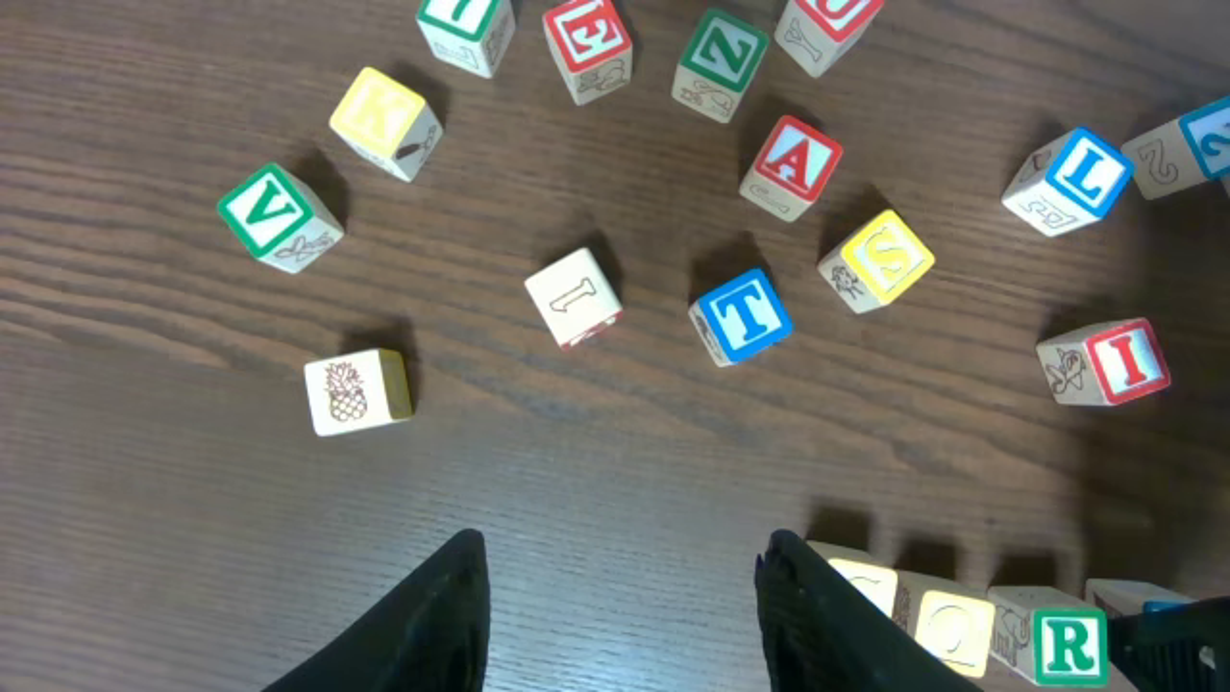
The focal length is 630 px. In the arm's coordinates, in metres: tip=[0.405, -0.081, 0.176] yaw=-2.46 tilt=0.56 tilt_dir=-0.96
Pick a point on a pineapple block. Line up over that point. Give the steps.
Pineapple block: at (356, 381)
Where the gripper would land: (596, 466)
Gap right in the picture ≈ -0.096 m
Gap up in the picture ≈ 0.035 m
Picture right, in the arm's axes = (cos(yaw), sin(yaw)) = (cos(-2.46), sin(-2.46)) = (-0.777, -0.630)
Picture up, in the arm's axes = (-sin(yaw), cos(yaw)) = (0.630, -0.777)
Move = gap right * picture right + gap up * picture up = -0.096 * (-0.777, -0.630) + 0.035 * (0.630, -0.777) = (0.097, 0.033) m
Goal = tip + move = (0.405, -0.081) + (0.097, 0.033) = (0.502, -0.048) m
Length of the move = sqrt(0.097^2 + 0.033^2) = 0.102 m
Lined up already (within 0.02 m)? 0.102 >= 0.02, so no
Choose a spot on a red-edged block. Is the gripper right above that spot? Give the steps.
Red-edged block: at (1125, 352)
Where the gripper would land: (596, 466)
Gap right in the picture ≈ 0.218 m
Gap up in the picture ≈ 0.051 m
Picture right, in the arm's axes = (cos(yaw), sin(yaw)) = (cos(-2.46), sin(-2.46)) = (-0.777, -0.630)
Picture up, in the arm's axes = (-sin(yaw), cos(yaw)) = (0.630, -0.777)
Move = gap right * picture right + gap up * picture up = 0.218 * (-0.777, -0.630) + 0.051 * (0.630, -0.777) = (-0.137, -0.177) m
Goal = tip + move = (0.405, -0.081) + (-0.137, -0.177) = (0.268, -0.258) m
Length of the move = sqrt((-0.137)^2 + (-0.177)^2) = 0.224 m
Lined up (within 0.02 m)? 0.224 >= 0.02, so no
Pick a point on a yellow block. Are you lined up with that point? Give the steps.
Yellow block: at (377, 112)
Where the gripper would land: (596, 466)
Gap right in the picture ≈ -0.093 m
Gap up in the picture ≈ 0.147 m
Picture right, in the arm's axes = (cos(yaw), sin(yaw)) = (cos(-2.46), sin(-2.46)) = (-0.777, -0.630)
Picture up, in the arm's axes = (-sin(yaw), cos(yaw)) = (0.630, -0.777)
Move = gap right * picture right + gap up * picture up = -0.093 * (-0.777, -0.630) + 0.147 * (0.630, -0.777) = (0.165, -0.056) m
Goal = tip + move = (0.405, -0.081) + (0.165, -0.056) = (0.570, -0.137) m
Length of the move = sqrt(0.165^2 + (-0.056)^2) = 0.174 m
Lined up (within 0.02 m)? 0.174 >= 0.02, so no
